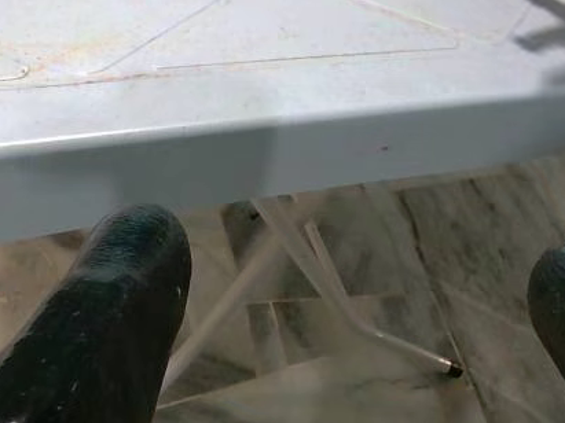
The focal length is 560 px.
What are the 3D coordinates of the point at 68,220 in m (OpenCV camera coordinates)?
(-0.070, 0.003, 0.189)

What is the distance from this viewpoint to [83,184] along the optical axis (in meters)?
0.183

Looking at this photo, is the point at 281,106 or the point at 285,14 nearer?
the point at 281,106

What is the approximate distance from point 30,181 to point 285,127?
0.082m

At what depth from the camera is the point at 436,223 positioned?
110.7 cm

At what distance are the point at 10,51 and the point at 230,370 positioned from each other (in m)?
0.740

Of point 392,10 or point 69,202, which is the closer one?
point 69,202

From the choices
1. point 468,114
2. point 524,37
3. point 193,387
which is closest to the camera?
point 468,114

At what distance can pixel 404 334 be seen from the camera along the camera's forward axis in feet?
3.091

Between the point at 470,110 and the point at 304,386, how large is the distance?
731 millimetres

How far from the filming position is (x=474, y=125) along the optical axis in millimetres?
215

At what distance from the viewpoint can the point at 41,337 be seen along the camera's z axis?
0.065 metres

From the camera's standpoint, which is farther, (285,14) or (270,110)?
(285,14)

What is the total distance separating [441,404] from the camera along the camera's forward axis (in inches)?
34.17

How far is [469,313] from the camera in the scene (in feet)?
3.215

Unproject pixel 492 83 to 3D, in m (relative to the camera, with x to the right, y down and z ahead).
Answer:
(0.084, -0.051, 0.219)

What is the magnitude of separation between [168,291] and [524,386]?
3.154 ft

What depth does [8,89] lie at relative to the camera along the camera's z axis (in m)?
0.189

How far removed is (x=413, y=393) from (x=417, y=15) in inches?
29.26

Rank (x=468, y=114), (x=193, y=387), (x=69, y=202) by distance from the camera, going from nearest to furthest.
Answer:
(x=69, y=202) → (x=468, y=114) → (x=193, y=387)

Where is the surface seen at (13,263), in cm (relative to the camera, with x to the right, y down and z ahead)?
(-44.3, 8.6, 95.5)

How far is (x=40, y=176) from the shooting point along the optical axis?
17.8 centimetres

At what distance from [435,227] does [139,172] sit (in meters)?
0.981
